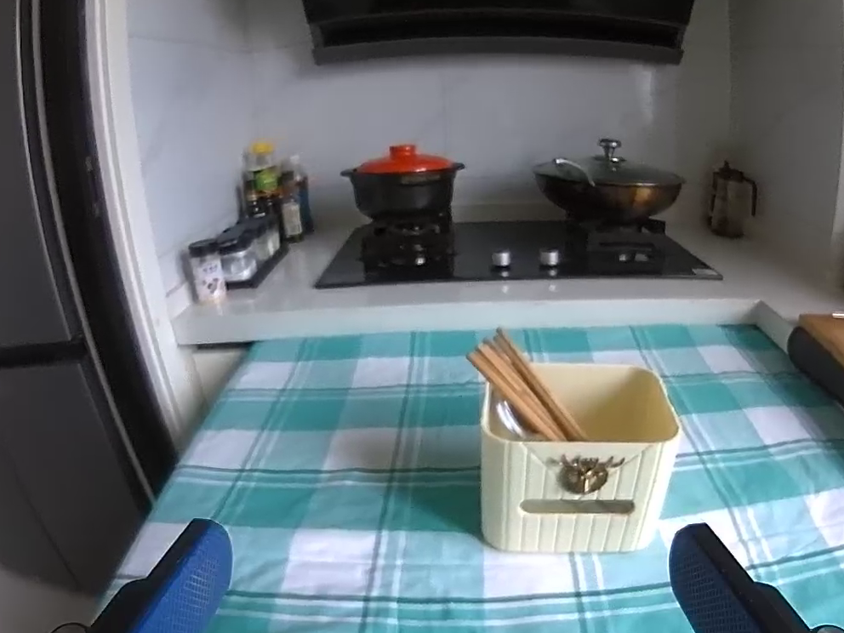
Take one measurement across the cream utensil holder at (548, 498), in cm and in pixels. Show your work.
True size: about 15.6 cm
Edge pixels: (481, 458), (675, 458)
Size in the image = 675 - 481 = 194 px
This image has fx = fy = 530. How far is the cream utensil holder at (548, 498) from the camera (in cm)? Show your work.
Depth = focal length * true size / size in the image = 530 * 15.6 / 194 = 42.6 cm
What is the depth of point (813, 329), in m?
0.658
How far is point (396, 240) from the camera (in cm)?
101.9
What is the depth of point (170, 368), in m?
0.828
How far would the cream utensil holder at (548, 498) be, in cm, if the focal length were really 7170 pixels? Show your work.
Depth = focal length * true size / size in the image = 7170 * 15.6 / 194 = 576.6 cm
